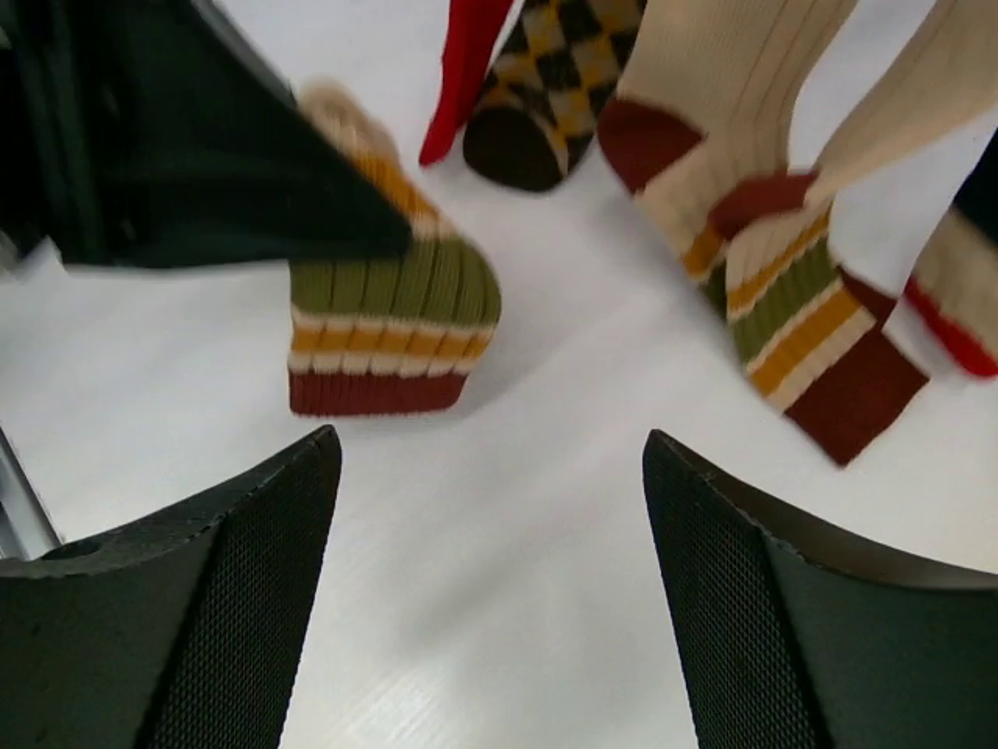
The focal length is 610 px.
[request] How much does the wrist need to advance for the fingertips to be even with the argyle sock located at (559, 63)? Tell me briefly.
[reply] The argyle sock located at (559, 63): 28.4 centimetres.
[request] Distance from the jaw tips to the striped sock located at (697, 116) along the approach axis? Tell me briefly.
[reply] About 16.0 centimetres along the axis.
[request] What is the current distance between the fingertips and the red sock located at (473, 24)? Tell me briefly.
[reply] Looks like 27.6 centimetres.
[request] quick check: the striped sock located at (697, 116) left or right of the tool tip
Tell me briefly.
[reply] I'm going with right.
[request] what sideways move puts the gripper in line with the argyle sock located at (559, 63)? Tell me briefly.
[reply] Estimate: 3.5 centimetres right.
